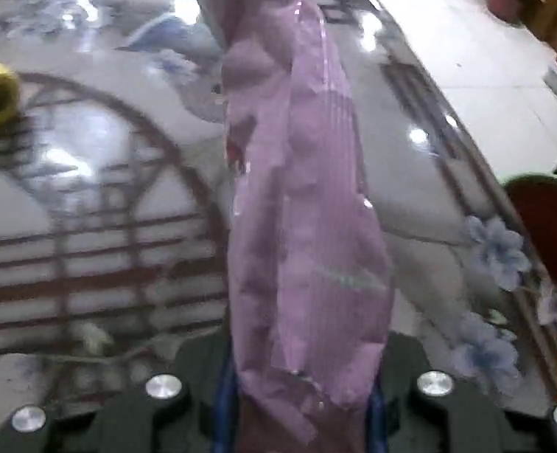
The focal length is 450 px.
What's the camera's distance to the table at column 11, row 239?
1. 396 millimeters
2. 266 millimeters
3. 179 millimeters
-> 2
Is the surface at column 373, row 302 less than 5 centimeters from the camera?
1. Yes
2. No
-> 2
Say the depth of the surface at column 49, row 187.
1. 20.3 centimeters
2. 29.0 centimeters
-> 2
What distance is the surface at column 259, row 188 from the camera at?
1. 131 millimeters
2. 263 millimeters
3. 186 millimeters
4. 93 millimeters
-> 4
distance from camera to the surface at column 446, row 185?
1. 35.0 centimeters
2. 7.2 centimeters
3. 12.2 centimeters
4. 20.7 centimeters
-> 1
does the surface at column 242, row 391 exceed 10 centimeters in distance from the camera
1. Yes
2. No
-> 2
